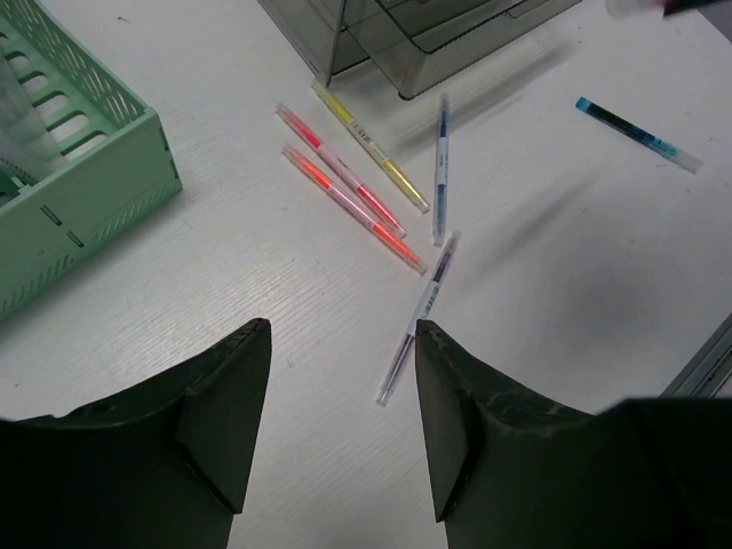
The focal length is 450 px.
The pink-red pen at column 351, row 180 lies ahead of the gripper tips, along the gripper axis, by 0.216 metres.
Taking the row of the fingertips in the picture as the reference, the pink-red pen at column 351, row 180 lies above it.
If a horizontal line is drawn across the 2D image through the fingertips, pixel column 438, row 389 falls below it.
